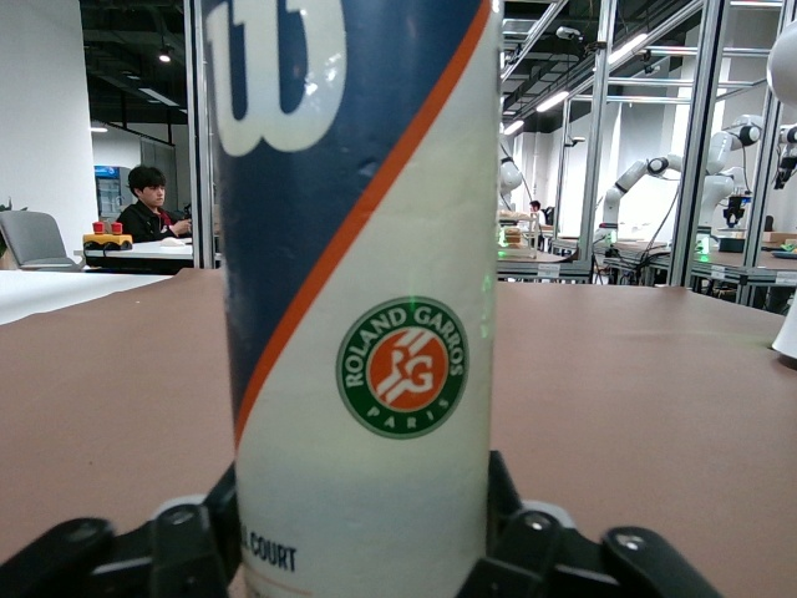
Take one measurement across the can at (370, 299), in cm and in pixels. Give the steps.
Actual span ≈ 5.9 cm
Opposite edges: (226, 299), (492, 299)
Apparent span = 492 − 226 = 266 px
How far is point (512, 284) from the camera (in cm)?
114.7
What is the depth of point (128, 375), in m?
0.44
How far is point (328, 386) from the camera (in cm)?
9.7
